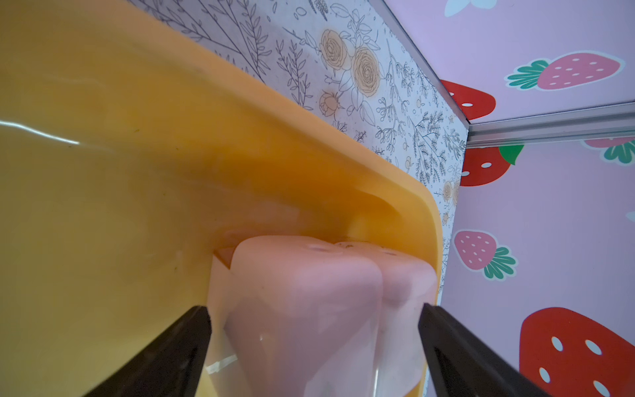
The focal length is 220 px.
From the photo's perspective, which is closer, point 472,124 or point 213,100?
point 213,100

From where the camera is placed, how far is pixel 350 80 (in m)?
0.189

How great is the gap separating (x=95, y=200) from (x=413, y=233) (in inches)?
6.87

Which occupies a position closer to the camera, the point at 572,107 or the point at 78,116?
the point at 78,116

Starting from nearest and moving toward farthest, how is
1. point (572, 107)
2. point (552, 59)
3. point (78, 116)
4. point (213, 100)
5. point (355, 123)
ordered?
point (213, 100) → point (78, 116) → point (355, 123) → point (552, 59) → point (572, 107)

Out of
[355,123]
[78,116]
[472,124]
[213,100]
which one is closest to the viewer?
[213,100]

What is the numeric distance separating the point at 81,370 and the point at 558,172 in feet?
1.801

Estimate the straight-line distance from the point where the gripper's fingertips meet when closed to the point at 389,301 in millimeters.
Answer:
35

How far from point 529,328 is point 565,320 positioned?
0.043 meters

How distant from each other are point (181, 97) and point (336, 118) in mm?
136

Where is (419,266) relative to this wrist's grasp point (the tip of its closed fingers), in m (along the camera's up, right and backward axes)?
(0.014, 0.057, -0.026)

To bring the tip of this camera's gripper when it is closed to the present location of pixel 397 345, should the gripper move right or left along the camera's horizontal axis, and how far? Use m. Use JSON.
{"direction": "right", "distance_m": 0.039}

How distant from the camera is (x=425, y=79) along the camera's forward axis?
0.268m

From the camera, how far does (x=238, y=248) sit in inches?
3.85

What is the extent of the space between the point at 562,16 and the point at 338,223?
0.939 ft

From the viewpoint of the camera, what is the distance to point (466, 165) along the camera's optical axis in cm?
43.7

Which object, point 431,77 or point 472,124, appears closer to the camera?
point 431,77

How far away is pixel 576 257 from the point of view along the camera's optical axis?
1.034ft

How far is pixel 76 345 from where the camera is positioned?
0.310 feet

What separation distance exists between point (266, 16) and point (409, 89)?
6.85 inches

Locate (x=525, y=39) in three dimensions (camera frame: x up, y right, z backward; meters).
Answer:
(0.158, 0.232, -0.242)

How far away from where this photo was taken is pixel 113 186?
9.7cm

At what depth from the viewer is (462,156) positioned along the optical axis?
357 mm

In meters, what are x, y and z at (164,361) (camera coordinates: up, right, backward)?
(-0.047, -0.045, -0.067)

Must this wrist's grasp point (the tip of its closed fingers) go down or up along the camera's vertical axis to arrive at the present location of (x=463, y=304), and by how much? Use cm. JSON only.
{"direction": "down", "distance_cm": 13.2}

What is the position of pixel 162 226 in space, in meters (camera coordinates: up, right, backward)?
(-0.014, -0.074, -0.110)

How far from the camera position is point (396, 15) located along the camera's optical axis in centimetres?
24.7
